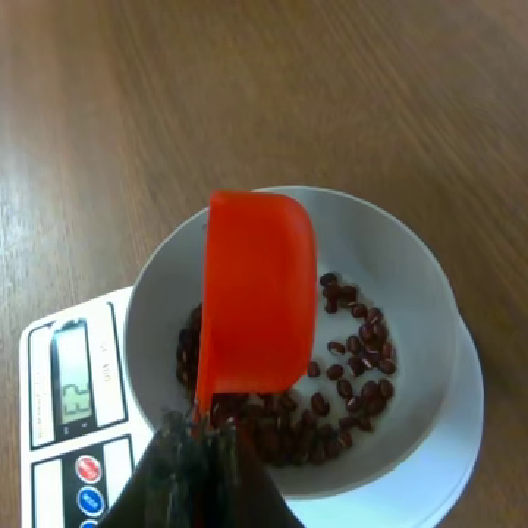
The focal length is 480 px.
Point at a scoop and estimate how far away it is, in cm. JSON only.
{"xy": [260, 276], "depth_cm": 9.8}
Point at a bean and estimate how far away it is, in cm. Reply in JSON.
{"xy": [345, 389], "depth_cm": 19.6}
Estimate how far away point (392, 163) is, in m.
0.30
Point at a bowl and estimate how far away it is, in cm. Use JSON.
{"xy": [370, 248], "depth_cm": 19.8}
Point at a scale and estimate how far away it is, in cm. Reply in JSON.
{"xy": [87, 431], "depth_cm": 23.6}
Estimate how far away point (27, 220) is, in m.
0.34
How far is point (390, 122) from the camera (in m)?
0.32
